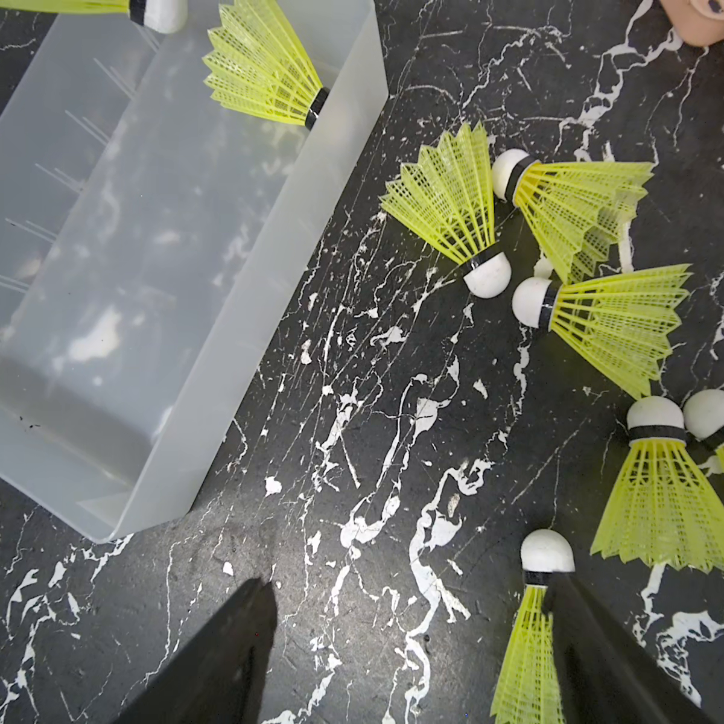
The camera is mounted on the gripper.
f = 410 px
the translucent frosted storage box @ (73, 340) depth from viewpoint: 26.5 cm
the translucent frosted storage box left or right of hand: left
